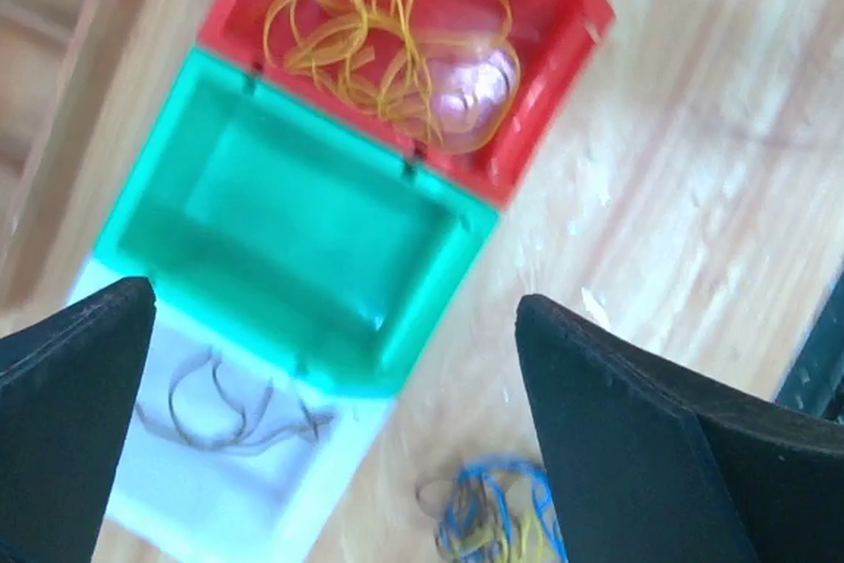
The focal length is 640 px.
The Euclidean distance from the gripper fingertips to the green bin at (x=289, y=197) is ten inches.
